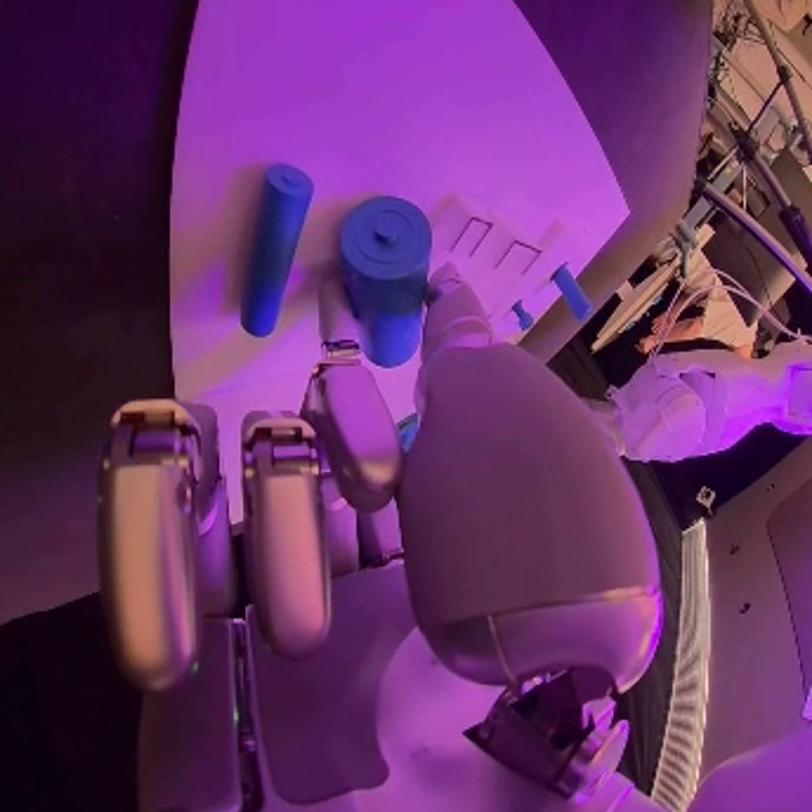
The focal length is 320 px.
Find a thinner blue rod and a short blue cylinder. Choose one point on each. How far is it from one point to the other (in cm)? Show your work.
Thinner blue rod: at (274, 249), depth ~ 8.7 cm
Short blue cylinder: at (385, 265), depth ~ 10.4 cm
Gap across the image ~ 3.2 cm
Depth gap = 10.4 - 8.7 = 1.7 cm
Straight-line distance = sqrt(gap across the image**2 + depth gap**2) = sqrt(3.2**2 + 1.7**2) = 3.6 cm
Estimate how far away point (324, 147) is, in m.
0.087
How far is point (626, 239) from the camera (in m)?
0.366
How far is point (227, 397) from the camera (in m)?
0.148
